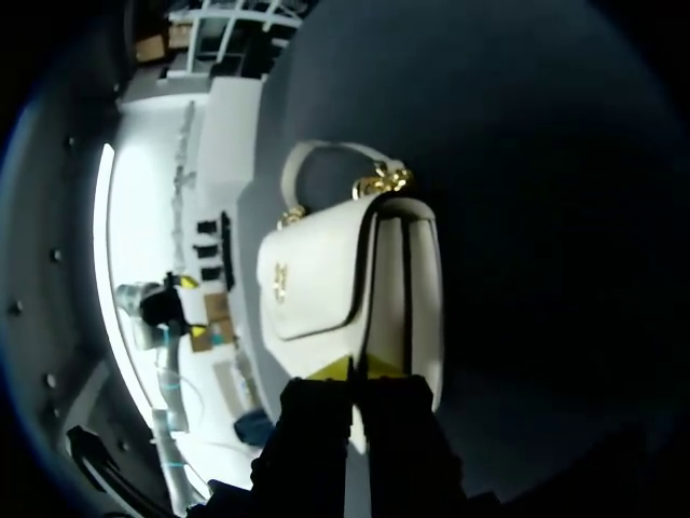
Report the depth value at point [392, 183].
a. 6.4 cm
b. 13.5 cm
b
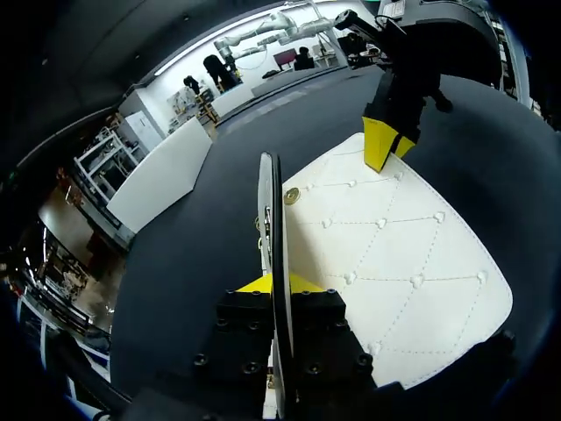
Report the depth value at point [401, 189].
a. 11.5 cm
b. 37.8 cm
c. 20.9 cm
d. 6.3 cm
a
